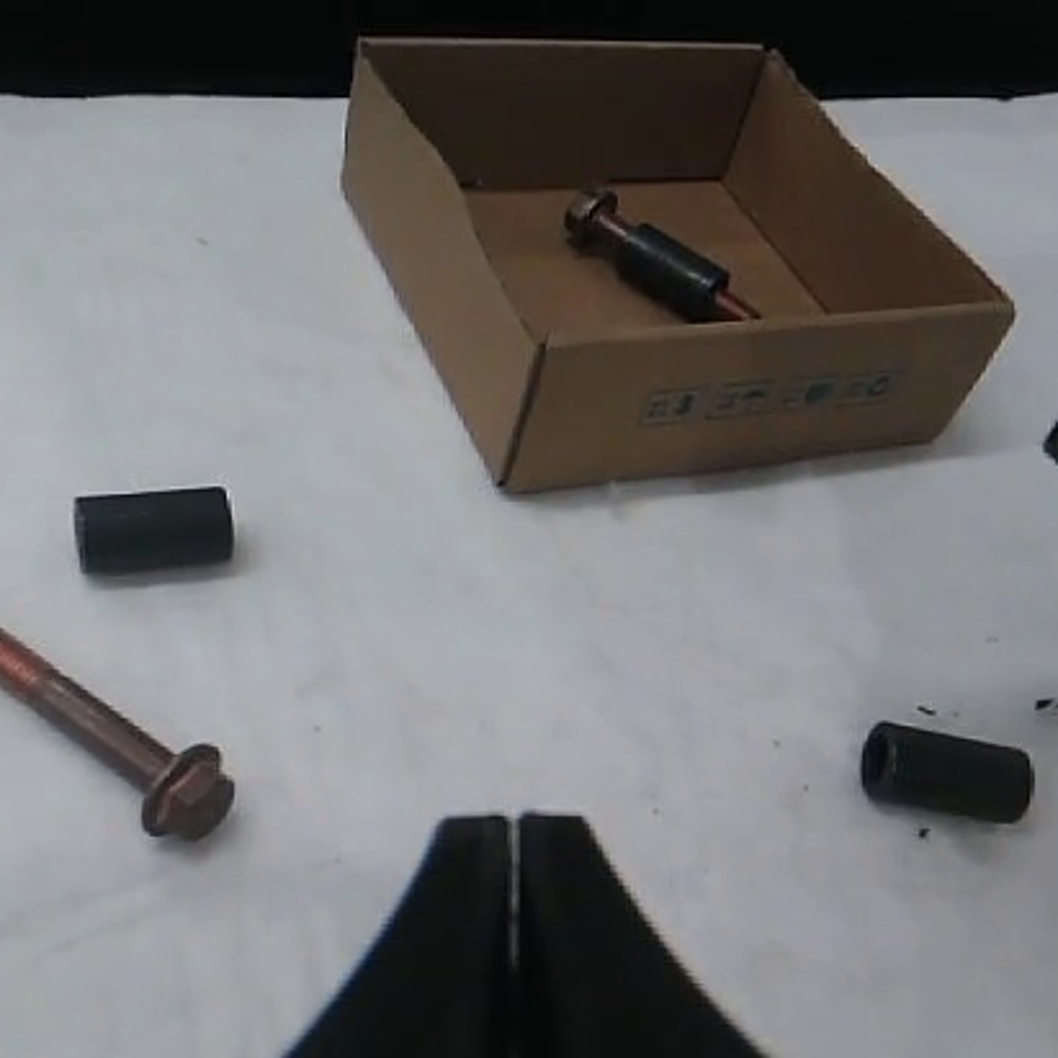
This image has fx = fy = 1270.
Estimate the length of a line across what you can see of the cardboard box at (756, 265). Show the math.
True size ≈ 17.5 cm
Opposite edges: (382, 265), (974, 265)
Size in pixels = 974 − 382 = 592 px
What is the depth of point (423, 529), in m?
0.314
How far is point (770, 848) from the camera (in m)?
0.272
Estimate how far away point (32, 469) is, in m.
0.300
